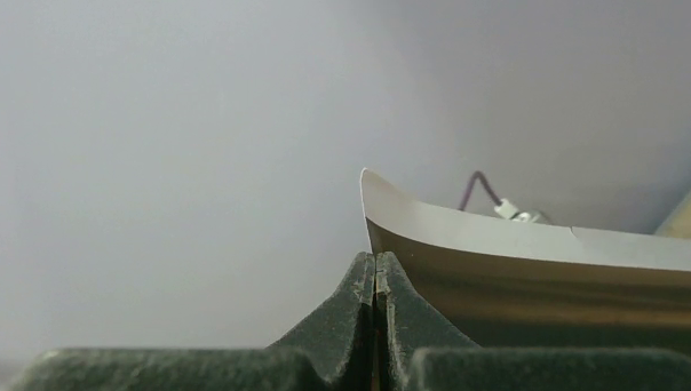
the point at 648,77 camera depth	60.7 cm
depth of the point at 651,199	66.8 cm
the point at 558,202 distance to camera	66.1 cm
camera-to-point at 613,183 distance	65.6 cm
real distance the point at 648,77 to the point at 651,199	17.4 cm
